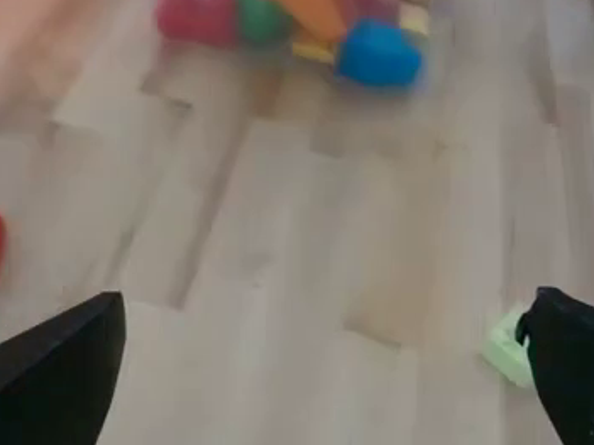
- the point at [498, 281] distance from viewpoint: 336 mm.
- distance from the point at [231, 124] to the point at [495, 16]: 272 mm.
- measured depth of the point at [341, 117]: 398 mm.
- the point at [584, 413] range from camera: 89 mm.
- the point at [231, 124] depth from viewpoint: 382 mm.
